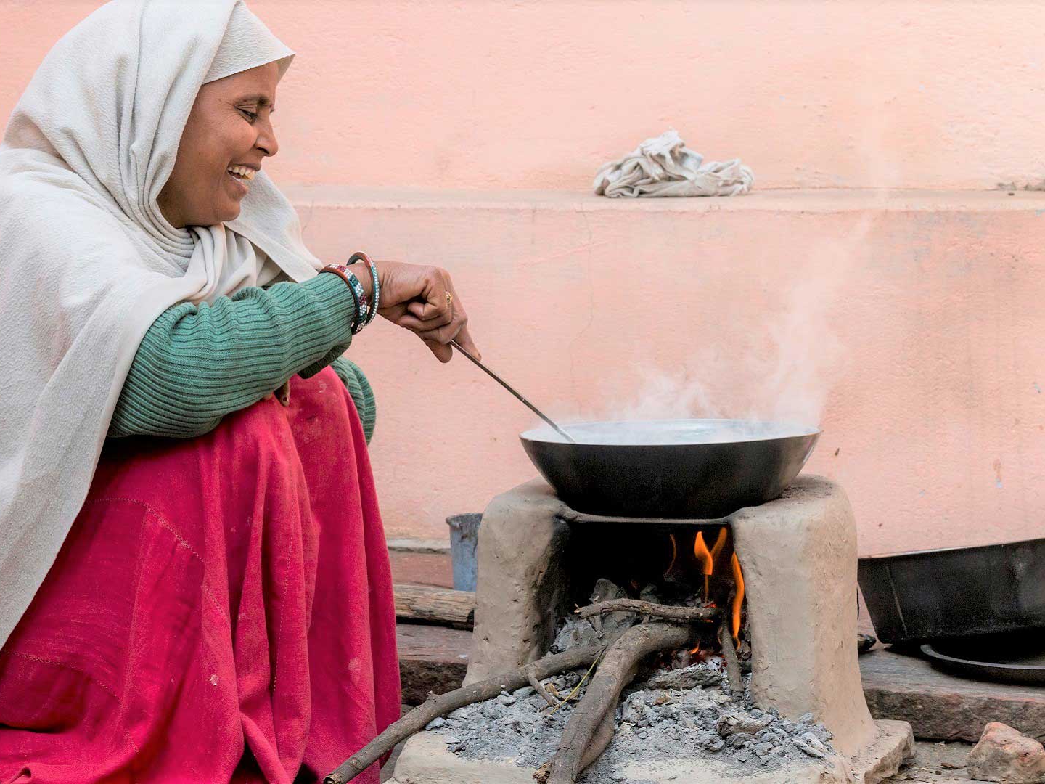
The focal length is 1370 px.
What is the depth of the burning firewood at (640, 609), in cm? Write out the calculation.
Edges: (582, 607), (720, 612)
Physical span ≈ 26.2 cm
Span in pixels = √((720 - 582)² + (612 - 607)²) = 138 px
Depth = focal length × physical span / span in pixels = 1370 × 26.2 / 138 = 260.1 cm
